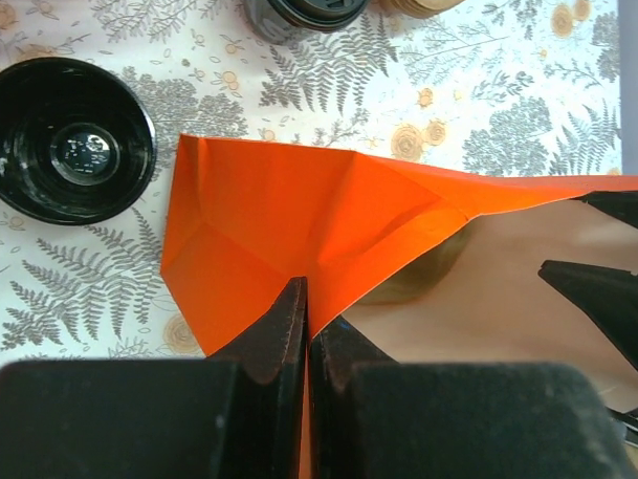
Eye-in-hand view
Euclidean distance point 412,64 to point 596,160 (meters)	0.332
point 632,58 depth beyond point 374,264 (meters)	0.468
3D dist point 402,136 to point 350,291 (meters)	0.356
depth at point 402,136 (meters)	0.435
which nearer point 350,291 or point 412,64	point 350,291
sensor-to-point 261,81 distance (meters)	0.366
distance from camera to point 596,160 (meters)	0.574
